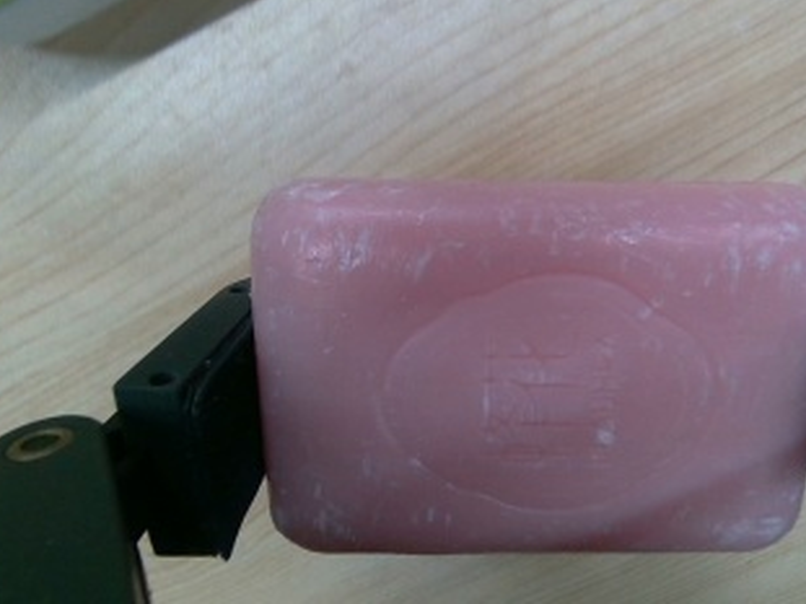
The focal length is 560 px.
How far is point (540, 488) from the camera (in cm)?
7.2
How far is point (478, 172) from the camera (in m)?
0.131
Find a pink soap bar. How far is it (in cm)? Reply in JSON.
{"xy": [542, 346], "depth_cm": 6.7}
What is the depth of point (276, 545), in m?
0.155
